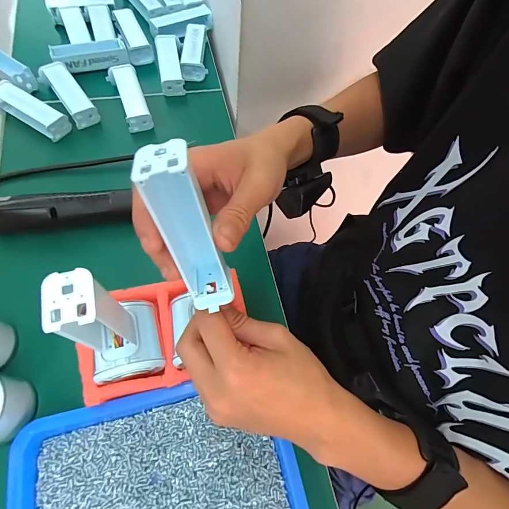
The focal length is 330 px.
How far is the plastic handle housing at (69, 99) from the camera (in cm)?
44.0
